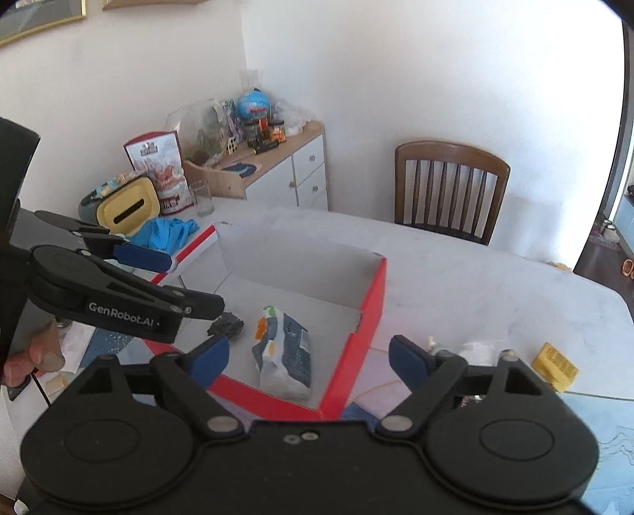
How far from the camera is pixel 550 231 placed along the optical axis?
3.226ft

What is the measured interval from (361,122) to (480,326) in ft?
3.24

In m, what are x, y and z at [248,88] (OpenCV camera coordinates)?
(-0.273, -0.809, 1.117)

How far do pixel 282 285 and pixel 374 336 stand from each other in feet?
0.56

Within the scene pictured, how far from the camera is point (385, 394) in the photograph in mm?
328

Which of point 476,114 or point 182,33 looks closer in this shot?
point 182,33

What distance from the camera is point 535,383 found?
6.4cm

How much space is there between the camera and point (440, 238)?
548 millimetres

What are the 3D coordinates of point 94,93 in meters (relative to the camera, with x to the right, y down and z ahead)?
(-0.606, -0.496, 0.548)

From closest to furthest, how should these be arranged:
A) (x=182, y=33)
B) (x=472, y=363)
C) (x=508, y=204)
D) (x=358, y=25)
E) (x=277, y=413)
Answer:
(x=277, y=413) < (x=472, y=363) < (x=182, y=33) < (x=358, y=25) < (x=508, y=204)

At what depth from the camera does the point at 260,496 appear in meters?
0.04

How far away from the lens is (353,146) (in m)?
1.18

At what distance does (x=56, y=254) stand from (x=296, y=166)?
976mm

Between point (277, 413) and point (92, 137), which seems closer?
point (277, 413)

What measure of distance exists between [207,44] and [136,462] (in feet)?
4.16

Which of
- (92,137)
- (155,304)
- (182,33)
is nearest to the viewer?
(155,304)

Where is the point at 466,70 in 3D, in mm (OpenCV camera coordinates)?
(566, -720, 775)

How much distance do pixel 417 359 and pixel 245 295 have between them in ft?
1.31

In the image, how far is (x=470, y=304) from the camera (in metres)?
0.42

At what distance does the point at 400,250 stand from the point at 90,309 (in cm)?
50.4

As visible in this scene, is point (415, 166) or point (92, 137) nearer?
point (92, 137)

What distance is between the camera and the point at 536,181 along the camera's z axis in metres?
0.90

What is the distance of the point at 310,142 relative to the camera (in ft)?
3.54
